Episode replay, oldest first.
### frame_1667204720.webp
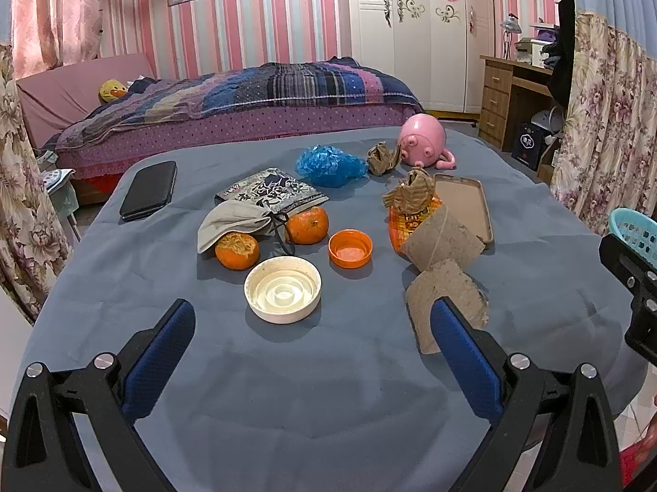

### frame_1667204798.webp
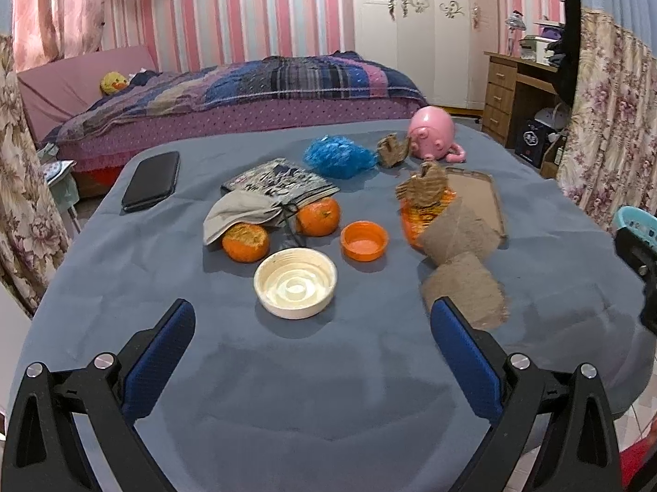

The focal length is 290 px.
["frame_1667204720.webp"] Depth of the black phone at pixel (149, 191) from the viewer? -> Looks like 15.3 inches.
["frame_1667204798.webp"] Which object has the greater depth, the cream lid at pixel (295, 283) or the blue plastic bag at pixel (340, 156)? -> Probably the blue plastic bag.
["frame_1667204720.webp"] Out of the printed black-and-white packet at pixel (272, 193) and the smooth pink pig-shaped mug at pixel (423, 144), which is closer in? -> The printed black-and-white packet is closer to the camera.
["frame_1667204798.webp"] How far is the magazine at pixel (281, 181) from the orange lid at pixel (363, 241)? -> About 5.2 inches, straight-line.
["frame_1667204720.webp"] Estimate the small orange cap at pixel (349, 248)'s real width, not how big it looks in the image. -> That'd be about 1.6 inches.
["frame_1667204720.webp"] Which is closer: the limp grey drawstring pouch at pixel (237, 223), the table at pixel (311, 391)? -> The table is in front.
